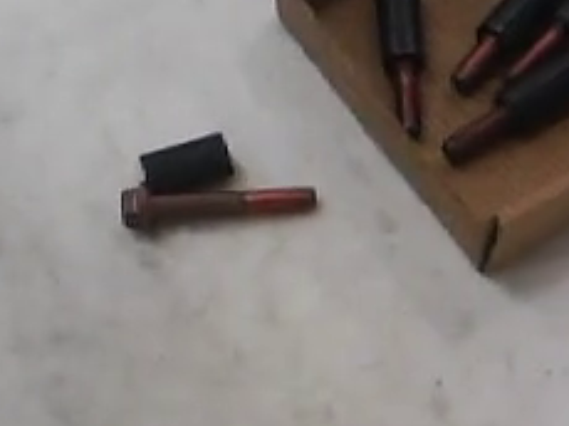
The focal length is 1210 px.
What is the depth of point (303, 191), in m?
0.460
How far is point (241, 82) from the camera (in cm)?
49.2
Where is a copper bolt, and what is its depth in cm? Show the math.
Pixel: (147, 211)
Endpoints: (122, 209), (312, 209)
Size in the image = 312 - 122 = 190 px
Actual size ≈ 7.2 cm
Distance = focal length * actual size / size in the image = 1210 * 7.2 / 190 = 45.9 cm
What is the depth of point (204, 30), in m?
0.503
